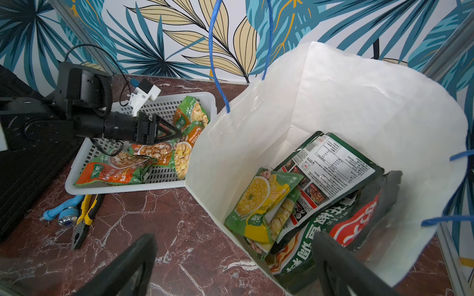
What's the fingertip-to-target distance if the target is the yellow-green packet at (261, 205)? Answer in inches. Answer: about 10.3 inches
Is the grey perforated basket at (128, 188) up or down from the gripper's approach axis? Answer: down
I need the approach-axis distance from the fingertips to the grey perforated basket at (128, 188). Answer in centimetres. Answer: about 21.7 centimetres
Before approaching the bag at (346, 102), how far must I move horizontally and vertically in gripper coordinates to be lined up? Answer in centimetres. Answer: right 19.4 centimetres / up 2.1 centimetres
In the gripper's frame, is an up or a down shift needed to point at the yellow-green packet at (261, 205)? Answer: down
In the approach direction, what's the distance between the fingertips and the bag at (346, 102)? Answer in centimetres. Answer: about 22.8 centimetres
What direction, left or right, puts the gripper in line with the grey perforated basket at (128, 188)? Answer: left
